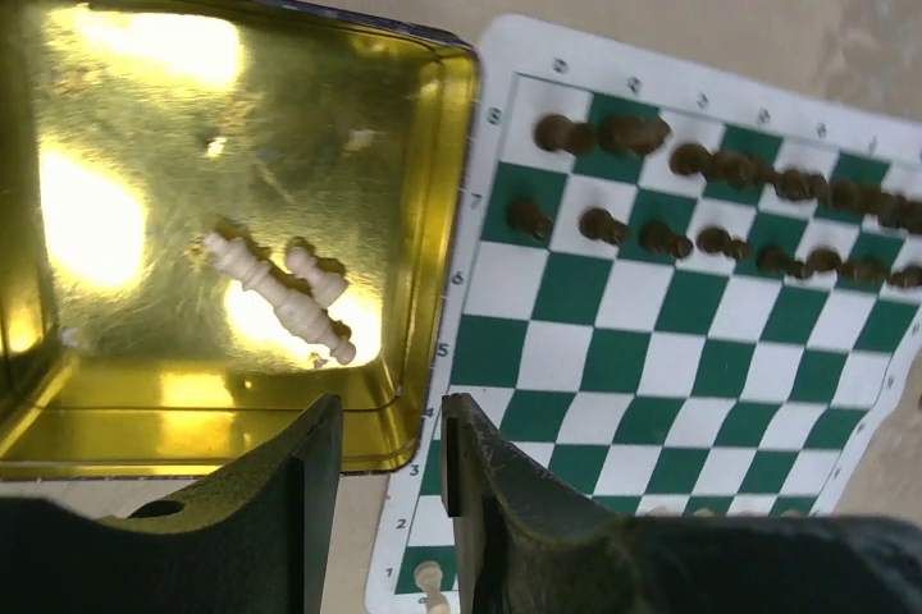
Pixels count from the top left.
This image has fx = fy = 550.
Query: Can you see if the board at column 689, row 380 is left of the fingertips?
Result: no
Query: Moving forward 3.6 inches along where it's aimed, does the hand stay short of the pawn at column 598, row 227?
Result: yes
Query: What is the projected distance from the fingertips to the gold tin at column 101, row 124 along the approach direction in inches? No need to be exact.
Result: 4
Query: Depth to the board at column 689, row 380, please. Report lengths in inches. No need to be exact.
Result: 12
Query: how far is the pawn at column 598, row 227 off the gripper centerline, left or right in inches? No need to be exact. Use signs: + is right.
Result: 3
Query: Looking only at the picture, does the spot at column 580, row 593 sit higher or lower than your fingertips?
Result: lower
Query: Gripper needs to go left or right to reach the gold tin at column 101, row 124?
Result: left
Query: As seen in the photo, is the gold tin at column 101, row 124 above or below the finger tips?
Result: above
